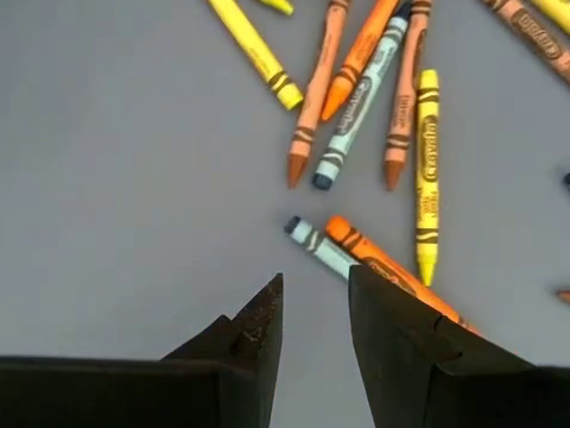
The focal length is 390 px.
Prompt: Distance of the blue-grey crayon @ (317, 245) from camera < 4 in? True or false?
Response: false

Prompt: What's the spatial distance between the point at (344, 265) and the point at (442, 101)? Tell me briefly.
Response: 3 in or so.

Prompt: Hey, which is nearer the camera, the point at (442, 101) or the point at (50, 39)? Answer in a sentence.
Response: That's the point at (50, 39).

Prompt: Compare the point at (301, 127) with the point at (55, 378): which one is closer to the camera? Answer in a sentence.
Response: The nearer one is the point at (55, 378).

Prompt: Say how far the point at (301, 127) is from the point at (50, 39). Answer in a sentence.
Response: It's about 4 in.

